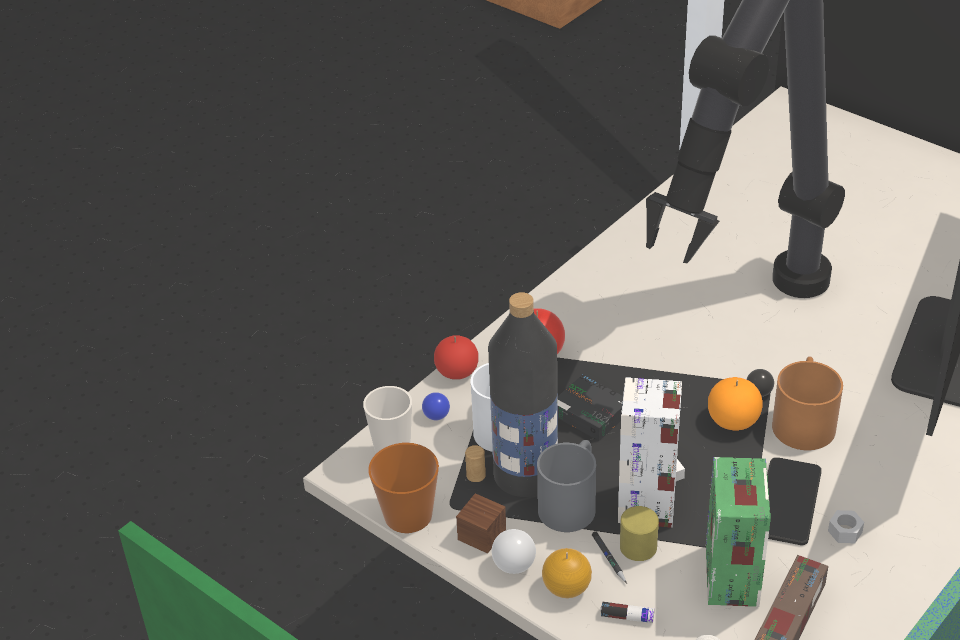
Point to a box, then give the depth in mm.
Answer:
[590,407], 2192 mm

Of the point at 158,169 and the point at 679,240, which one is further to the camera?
the point at 158,169

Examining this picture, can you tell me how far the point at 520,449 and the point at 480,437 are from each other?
13.3 centimetres

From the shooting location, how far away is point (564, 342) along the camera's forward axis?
2340 millimetres

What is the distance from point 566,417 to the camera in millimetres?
2200

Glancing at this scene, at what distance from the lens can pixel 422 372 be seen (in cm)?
336.8

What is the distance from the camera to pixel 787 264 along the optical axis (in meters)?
2.398

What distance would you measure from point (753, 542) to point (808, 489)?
245 mm

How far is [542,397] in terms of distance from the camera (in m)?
1.993

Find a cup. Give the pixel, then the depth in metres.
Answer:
[388,416], 2.155 metres

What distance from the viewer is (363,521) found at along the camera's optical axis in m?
2.102

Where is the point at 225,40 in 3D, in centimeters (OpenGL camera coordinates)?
(-72.5, 79.6, -444.7)

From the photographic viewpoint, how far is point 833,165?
2.654 m

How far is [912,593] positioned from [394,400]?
28.44 inches

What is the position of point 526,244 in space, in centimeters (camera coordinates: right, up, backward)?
(11.0, 17.8, -369.0)

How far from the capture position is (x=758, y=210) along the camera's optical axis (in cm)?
256.7

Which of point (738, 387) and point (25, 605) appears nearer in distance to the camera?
point (738, 387)

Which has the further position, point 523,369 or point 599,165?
point 599,165

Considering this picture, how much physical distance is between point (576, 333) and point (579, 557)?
0.487 meters
